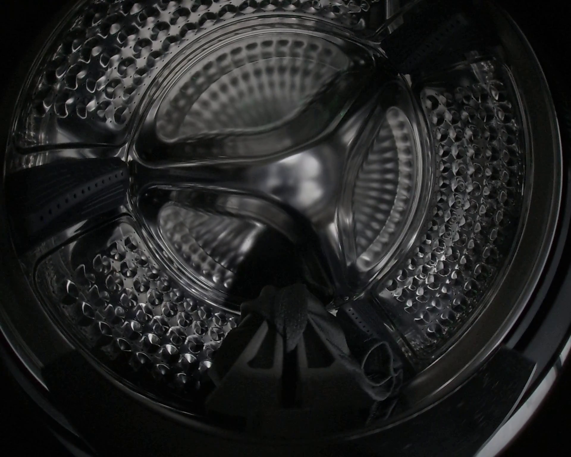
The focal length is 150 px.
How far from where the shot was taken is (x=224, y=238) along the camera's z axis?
0.213 m

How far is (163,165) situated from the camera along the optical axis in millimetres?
176

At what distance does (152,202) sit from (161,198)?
17 mm

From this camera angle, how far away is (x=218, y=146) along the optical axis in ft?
0.563

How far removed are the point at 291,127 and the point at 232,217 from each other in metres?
0.143

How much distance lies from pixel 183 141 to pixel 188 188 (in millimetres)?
66

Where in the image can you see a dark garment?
[298,324]

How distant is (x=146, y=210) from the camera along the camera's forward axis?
0.190 m

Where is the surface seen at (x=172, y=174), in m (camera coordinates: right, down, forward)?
(-0.158, -0.076, 0.182)

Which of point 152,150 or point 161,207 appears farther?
point 161,207

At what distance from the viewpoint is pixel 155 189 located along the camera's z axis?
7.37 inches

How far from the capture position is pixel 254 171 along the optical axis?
180mm

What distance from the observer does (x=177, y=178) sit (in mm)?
185

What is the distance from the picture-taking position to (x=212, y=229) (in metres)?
0.211

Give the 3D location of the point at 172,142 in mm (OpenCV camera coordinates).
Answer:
(-155, -118, 168)

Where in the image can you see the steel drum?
[285,119]

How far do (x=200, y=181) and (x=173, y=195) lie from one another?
0.052 metres
